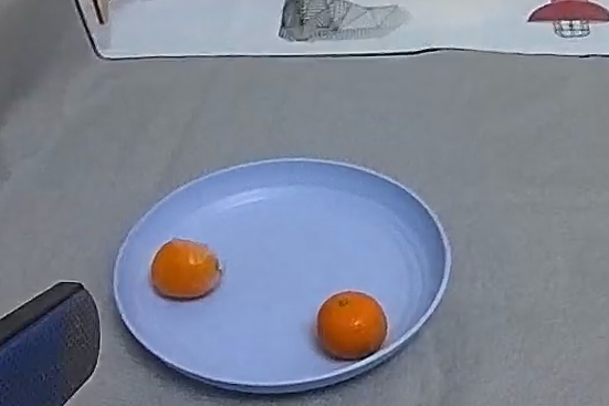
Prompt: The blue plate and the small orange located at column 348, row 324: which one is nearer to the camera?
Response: The small orange is nearer.

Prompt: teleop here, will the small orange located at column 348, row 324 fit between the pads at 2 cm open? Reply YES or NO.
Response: NO

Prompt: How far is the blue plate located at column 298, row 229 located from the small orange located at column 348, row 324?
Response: My estimate is 11.1 cm.

